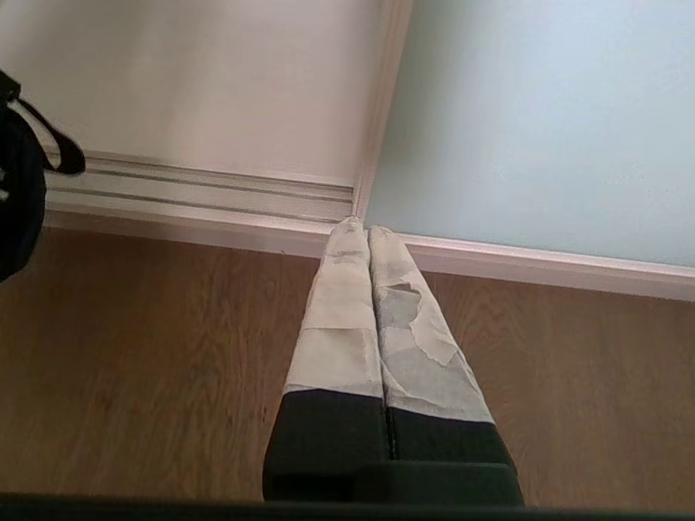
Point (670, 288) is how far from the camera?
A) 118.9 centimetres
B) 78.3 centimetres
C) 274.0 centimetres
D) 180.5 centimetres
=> B
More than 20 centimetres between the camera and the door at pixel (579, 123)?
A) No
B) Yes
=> B
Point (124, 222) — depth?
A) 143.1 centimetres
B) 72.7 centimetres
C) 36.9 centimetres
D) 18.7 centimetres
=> B
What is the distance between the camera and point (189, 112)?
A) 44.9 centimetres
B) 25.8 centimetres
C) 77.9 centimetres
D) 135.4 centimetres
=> C
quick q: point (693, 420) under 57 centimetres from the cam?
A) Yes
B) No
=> B
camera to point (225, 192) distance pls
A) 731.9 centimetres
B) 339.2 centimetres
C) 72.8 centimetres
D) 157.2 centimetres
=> C
